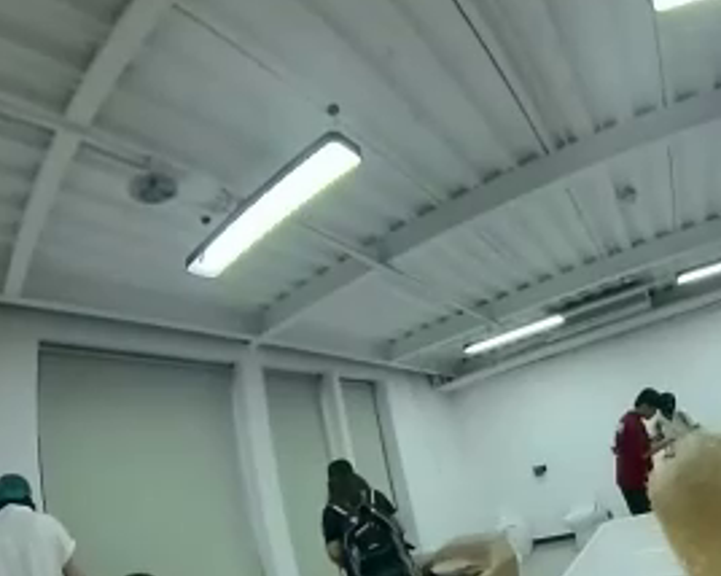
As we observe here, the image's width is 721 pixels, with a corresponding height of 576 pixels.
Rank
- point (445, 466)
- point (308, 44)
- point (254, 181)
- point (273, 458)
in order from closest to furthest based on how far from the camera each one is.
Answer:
point (308, 44) < point (254, 181) < point (273, 458) < point (445, 466)

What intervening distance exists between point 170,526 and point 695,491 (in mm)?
3418

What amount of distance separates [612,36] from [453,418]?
4955mm

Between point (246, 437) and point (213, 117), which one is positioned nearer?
point (213, 117)

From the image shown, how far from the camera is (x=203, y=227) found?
103.77 inches

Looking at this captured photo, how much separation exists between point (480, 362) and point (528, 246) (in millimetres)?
2342

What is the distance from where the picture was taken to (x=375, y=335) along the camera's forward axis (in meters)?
4.64

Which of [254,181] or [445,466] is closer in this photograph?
[254,181]

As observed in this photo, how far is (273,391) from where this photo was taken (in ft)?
13.12

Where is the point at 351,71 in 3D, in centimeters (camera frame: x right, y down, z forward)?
(-8.6, -94.0, 180.7)

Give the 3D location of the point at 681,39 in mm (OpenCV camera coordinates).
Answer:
(1362, -1330, 1462)

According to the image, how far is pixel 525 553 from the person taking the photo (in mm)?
4038

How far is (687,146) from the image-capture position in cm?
209.8

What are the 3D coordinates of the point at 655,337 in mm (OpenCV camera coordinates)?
(3443, 453, 3910)

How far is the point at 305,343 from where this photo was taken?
13.326 ft

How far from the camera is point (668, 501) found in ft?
0.43

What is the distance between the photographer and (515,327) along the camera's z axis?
4342mm

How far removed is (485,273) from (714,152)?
215.0 cm

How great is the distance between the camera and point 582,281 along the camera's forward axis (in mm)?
3506

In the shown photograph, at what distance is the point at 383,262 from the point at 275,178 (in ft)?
3.75

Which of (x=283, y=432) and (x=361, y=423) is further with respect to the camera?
(x=361, y=423)

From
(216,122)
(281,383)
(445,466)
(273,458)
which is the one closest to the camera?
(216,122)

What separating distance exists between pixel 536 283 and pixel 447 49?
2.73m
